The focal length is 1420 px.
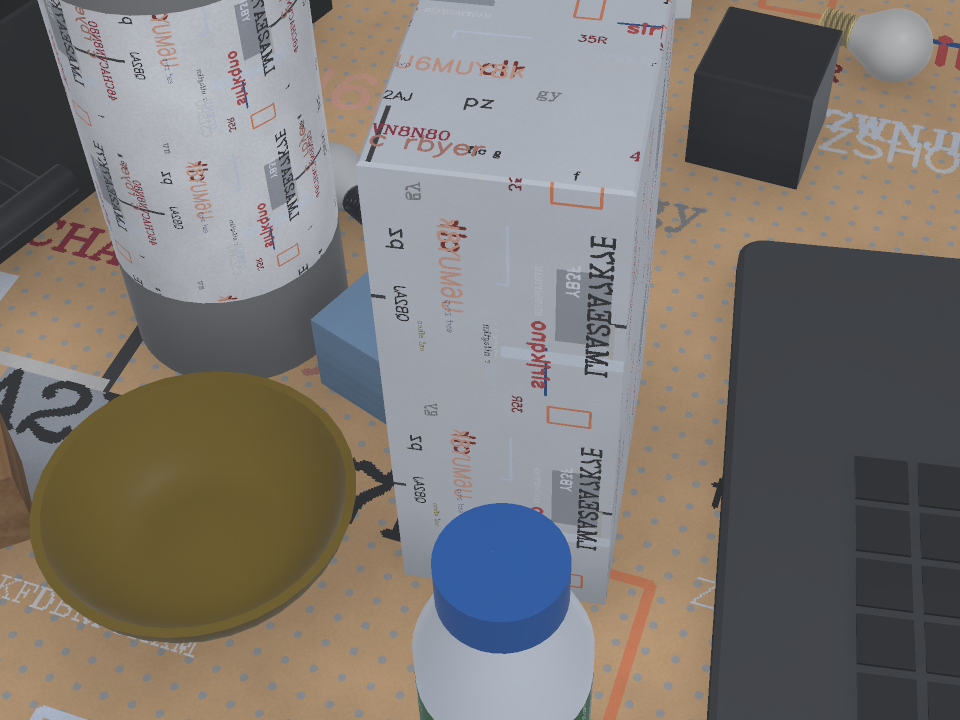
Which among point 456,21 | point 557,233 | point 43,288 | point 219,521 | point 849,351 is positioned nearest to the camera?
point 557,233

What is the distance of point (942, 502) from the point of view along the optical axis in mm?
430

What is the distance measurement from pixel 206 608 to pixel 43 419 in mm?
101

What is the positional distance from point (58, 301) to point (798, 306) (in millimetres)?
263

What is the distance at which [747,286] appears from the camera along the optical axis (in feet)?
1.62

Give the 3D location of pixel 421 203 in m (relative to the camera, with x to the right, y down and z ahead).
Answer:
(-0.013, -0.035, 0.314)

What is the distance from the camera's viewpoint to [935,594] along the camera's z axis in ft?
1.34

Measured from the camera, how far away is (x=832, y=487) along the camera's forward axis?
0.44m

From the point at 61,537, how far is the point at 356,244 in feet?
0.54

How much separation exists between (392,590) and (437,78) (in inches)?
6.71

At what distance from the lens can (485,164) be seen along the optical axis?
0.31 meters

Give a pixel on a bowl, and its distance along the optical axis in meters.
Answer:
(193, 506), 0.447 meters

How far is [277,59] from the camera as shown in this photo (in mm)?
403

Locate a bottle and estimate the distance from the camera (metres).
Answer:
(503,623), 0.293 metres

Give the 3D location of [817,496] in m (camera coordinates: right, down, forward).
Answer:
(0.103, 0.042, 0.434)

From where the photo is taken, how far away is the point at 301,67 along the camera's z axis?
1.365ft

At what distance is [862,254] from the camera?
19.76 inches

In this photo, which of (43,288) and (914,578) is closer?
(914,578)

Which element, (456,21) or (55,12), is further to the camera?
(55,12)
